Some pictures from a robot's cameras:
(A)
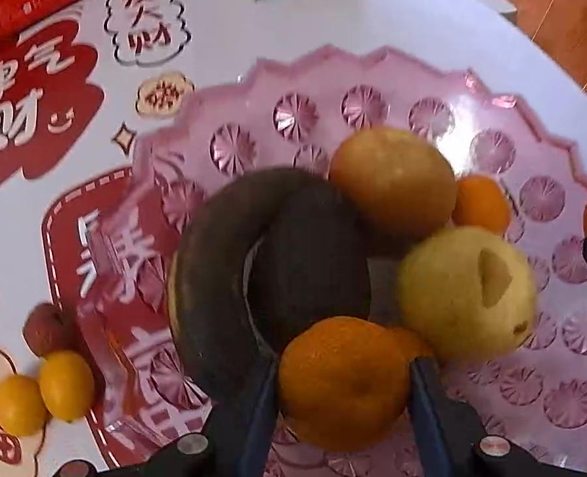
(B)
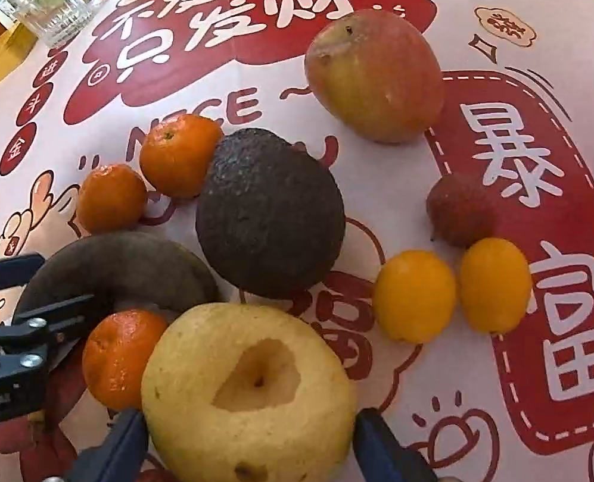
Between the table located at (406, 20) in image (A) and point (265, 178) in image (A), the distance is 30.6 centimetres.
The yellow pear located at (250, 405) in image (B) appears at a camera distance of 9.1 centimetres.
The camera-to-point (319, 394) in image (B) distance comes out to 9.6 centimetres.
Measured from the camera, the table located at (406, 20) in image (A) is 37.8 centimetres away.
